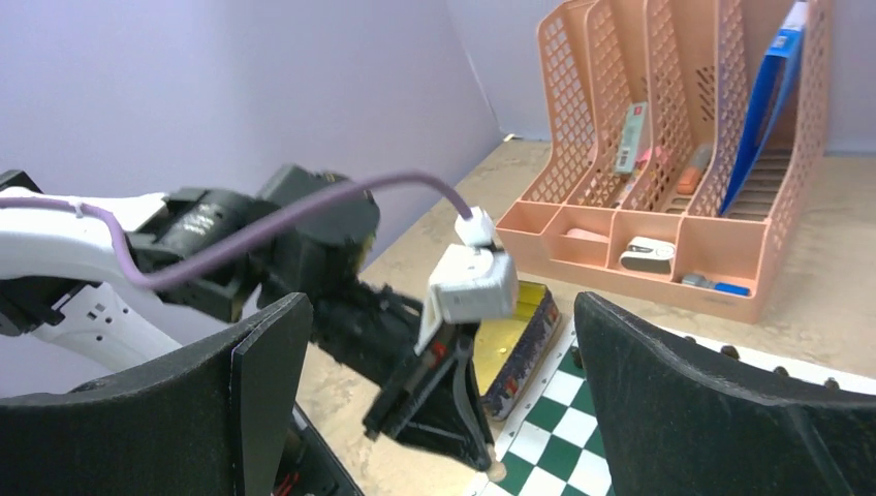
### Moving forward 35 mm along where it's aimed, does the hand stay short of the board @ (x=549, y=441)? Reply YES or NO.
YES

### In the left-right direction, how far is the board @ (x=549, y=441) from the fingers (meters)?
right by 0.110

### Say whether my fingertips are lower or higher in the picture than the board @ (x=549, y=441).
higher

